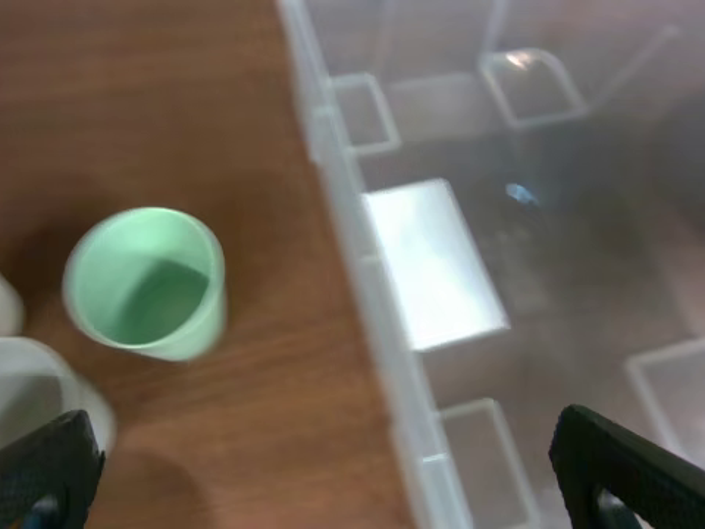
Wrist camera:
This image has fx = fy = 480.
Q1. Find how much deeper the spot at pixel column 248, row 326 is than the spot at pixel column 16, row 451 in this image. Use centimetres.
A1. Approximately 25.1 cm.

